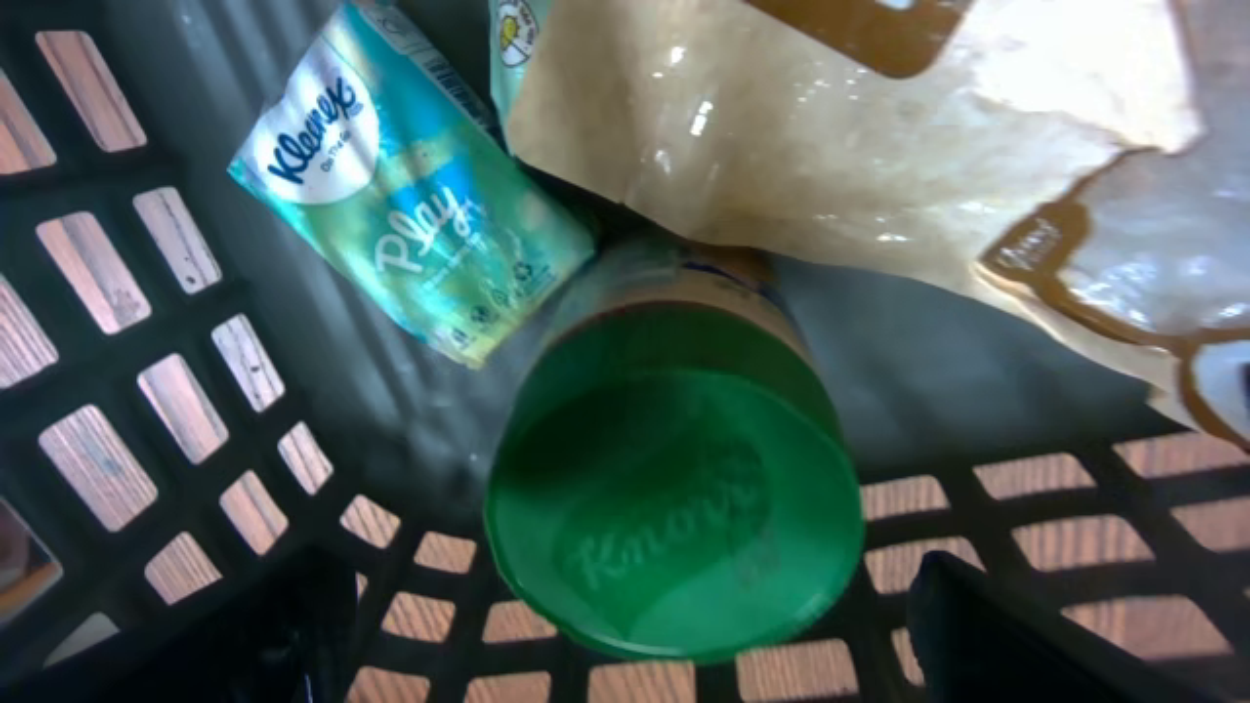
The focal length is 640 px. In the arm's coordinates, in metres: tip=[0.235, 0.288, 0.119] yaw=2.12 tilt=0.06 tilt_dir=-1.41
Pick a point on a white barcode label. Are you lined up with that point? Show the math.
White barcode label: at (422, 51)
Going straight down, the gripper lands at: (626, 527)
Error right in the image ≈ -0.047 m
Error up in the image ≈ 0.072 m
Image right, in the arm's axes = (cos(yaw), sin(yaw)) = (cos(2.12), sin(2.12)) = (-0.522, 0.853)
Image up, in the arm's axes = (-sin(yaw), cos(yaw)) = (-0.853, -0.522)
Move = error right × image right + error up × image up = -0.047 × (-0.522, 0.853) + 0.072 × (-0.853, -0.522) = (-0.037, -0.078) m
Goal = tip + move = (0.235, 0.288) + (-0.037, -0.078) = (0.198, 0.210) m
Length of the move = √((-0.037)² + (-0.078)²) = 0.086 m
Lined up (within 0.02 m)? 0.086 ≥ 0.02, so no
